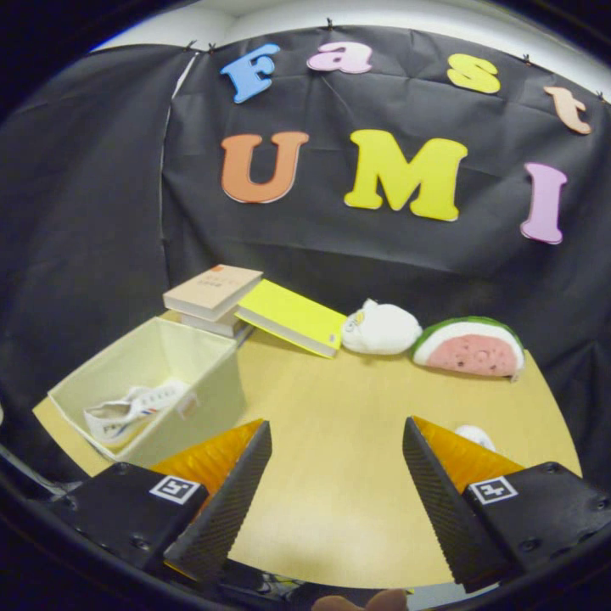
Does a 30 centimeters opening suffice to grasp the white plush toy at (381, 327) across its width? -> yes
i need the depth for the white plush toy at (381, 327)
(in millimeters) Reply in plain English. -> The white plush toy at (381, 327) lies at roughly 642 millimeters from the camera.
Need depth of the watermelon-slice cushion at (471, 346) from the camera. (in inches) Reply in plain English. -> The camera sees the watermelon-slice cushion at (471, 346) at a depth of 23.4 inches.
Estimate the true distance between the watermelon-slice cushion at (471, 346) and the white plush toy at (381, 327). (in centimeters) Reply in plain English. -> Measured point to point, the watermelon-slice cushion at (471, 346) and the white plush toy at (381, 327) are 22.6 centimeters apart.
